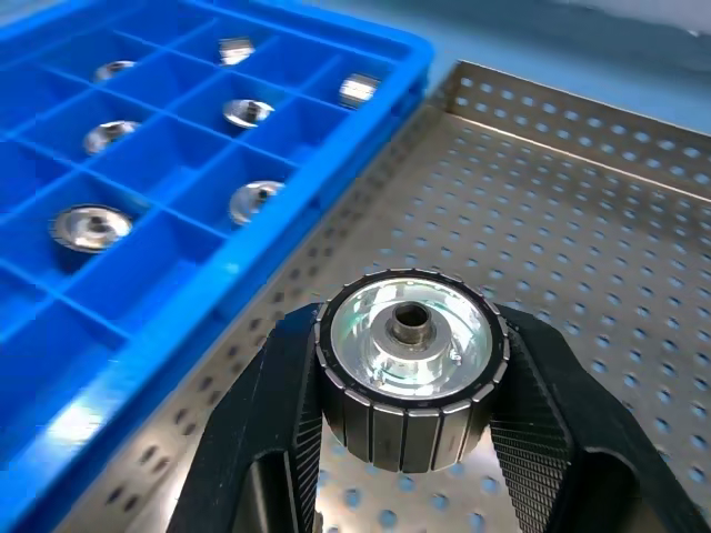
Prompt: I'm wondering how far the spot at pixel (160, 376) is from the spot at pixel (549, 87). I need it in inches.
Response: 12.2 inches

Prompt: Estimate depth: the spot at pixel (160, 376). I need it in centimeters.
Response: 16.1 centimeters

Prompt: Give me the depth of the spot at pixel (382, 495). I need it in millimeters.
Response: 187 millimeters

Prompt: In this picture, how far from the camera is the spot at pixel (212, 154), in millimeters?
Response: 272 millimeters

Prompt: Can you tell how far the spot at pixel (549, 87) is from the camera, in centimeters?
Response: 30.9 centimeters

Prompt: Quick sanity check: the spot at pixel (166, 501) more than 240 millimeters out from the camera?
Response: no

